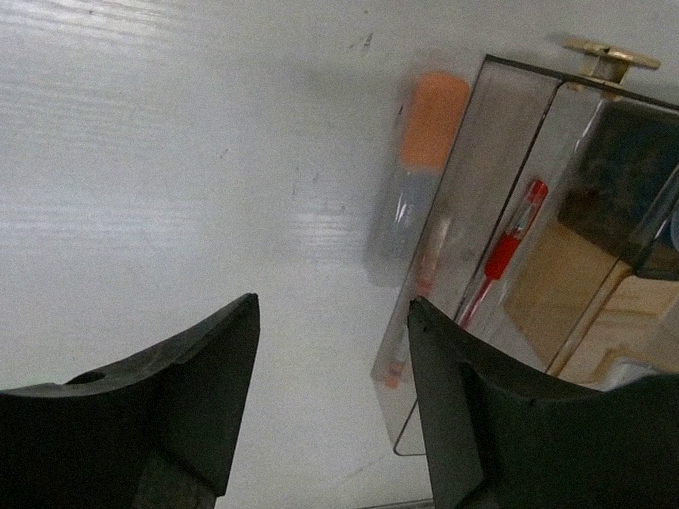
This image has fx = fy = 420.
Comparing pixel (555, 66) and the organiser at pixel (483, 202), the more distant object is the organiser at pixel (483, 202).
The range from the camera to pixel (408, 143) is 20 centimetres.
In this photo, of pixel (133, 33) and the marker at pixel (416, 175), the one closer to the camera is pixel (133, 33).
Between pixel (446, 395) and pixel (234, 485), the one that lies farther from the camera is pixel (234, 485).
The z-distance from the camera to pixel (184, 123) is 19 centimetres.
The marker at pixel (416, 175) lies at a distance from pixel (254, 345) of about 13 centimetres.
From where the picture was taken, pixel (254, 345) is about 14 centimetres away.
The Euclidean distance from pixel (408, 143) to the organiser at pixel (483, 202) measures 7 centimetres.
